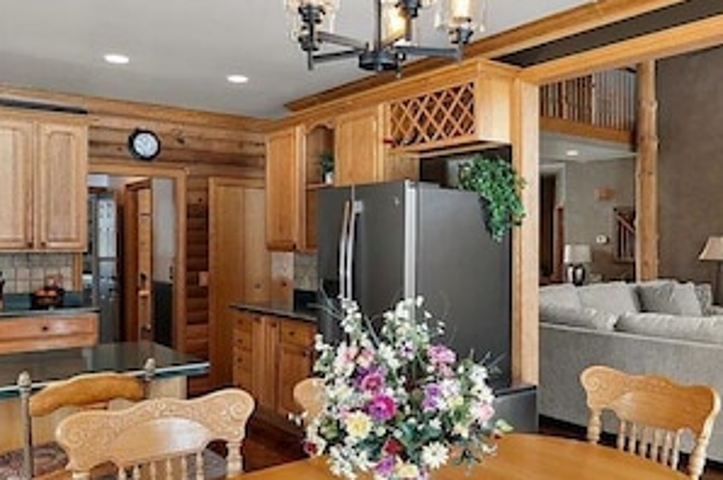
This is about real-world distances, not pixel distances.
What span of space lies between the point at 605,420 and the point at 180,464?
3522 millimetres

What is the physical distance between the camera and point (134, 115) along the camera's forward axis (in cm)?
615

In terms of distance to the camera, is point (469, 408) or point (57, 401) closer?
point (469, 408)

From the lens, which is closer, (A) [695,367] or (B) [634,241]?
(A) [695,367]

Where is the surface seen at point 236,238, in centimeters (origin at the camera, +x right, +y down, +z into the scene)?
(-121, -1, 695)

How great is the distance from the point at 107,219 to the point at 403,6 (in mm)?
6871

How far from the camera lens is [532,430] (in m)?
4.01

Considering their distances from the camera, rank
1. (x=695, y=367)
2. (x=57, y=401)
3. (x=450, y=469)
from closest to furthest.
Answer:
(x=450, y=469) < (x=57, y=401) < (x=695, y=367)

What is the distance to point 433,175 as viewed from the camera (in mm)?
5011

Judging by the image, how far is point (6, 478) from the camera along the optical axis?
7.77ft

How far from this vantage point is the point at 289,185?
5.69 m

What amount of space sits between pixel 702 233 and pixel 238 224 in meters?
5.53

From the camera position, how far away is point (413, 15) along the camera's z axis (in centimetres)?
189

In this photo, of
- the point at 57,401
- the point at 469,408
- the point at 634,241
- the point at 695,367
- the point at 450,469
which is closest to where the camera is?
the point at 469,408

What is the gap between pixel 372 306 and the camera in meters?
4.06

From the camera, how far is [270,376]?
17.3ft

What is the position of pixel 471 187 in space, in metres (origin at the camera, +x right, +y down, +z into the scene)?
(0.67, -0.31, 4.07)

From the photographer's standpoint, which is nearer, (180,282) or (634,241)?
(180,282)

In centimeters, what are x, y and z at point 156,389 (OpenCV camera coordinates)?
(-84, 62, 295)

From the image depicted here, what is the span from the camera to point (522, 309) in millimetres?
4054

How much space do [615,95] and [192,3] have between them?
248 inches

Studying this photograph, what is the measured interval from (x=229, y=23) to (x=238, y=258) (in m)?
3.47

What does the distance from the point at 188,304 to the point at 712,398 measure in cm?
545
